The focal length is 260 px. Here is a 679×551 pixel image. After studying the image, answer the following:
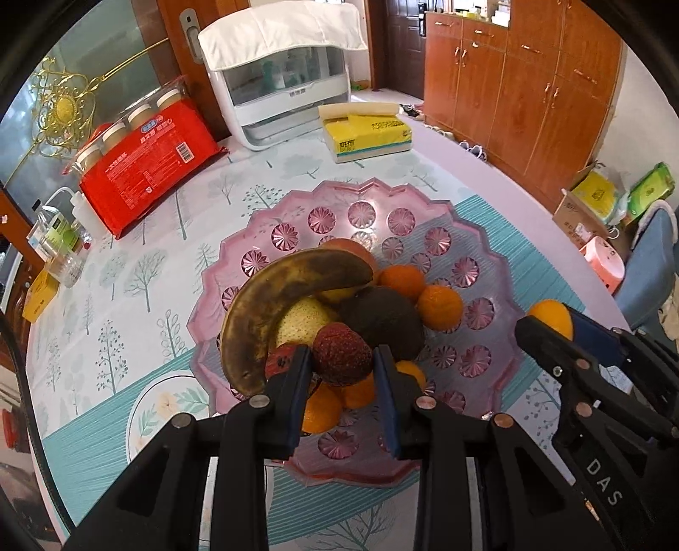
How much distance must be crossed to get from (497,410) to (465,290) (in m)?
0.114

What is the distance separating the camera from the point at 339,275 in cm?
18.1

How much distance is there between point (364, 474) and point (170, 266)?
0.360 m

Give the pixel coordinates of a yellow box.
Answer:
[38,292]

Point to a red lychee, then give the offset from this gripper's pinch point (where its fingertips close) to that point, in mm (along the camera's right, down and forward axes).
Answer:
(341, 358), offset (2, -3, -18)

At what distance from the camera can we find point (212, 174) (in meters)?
0.438

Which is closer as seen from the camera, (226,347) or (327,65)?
(226,347)

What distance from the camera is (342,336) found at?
11.7 centimetres

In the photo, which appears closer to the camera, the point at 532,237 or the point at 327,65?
the point at 532,237

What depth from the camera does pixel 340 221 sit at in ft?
0.904

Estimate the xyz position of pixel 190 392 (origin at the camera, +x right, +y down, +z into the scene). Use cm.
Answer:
(-16.0, 11.4, 23.3)

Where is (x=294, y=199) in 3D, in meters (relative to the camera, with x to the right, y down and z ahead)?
(-0.046, -0.093, 0.264)

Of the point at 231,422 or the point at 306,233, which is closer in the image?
the point at 231,422

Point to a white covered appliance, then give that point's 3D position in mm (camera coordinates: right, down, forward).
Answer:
(284, 85), at (-97, -369, 363)

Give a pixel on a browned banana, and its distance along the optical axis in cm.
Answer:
(279, 305), 16.5 cm

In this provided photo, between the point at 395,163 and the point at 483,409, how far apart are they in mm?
375

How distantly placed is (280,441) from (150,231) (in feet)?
1.564

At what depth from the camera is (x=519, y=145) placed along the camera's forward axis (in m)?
1.200

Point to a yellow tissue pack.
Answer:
(366, 135)

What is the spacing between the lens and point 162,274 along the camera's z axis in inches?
12.66

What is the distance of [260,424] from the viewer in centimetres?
7.1

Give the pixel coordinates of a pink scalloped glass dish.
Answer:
(364,211)

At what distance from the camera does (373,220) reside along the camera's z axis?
0.890 feet
